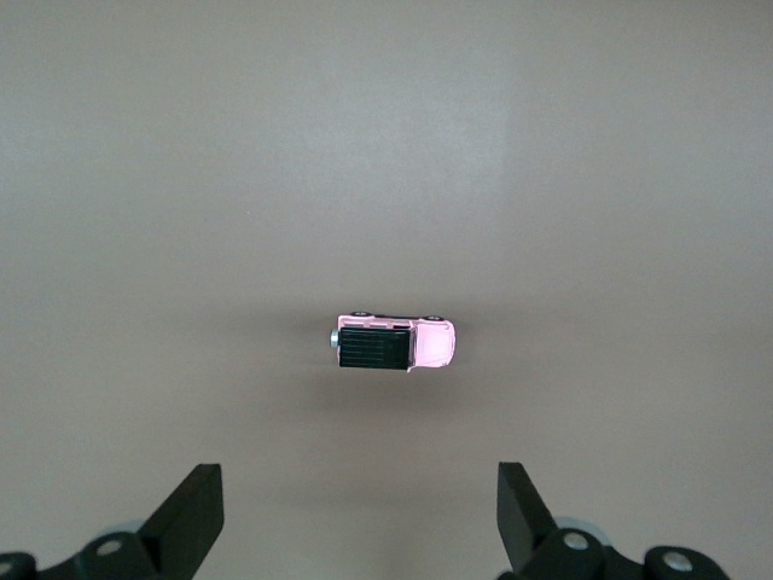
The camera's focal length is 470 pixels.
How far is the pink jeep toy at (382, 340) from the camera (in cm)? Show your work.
Real size ≈ 12.7 cm
Edges: (331, 338), (454, 345)
Size in pixels = √((454 − 331)² + (345 − 338)²) = 123 px
Distance = focal length × real size / size in pixels = 470 × 12.7 / 123 = 48.5 cm
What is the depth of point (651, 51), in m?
0.470
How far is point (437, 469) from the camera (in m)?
0.549
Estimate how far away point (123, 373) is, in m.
0.530
